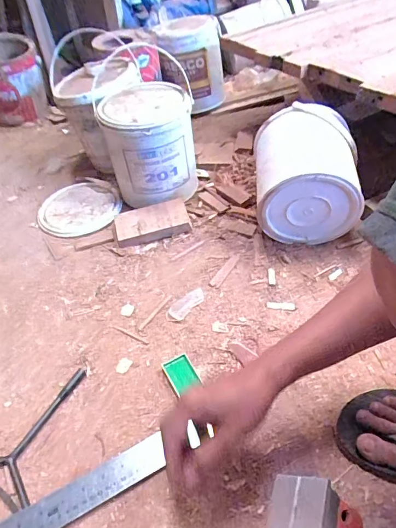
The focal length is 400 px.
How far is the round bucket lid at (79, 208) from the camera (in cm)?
84.8
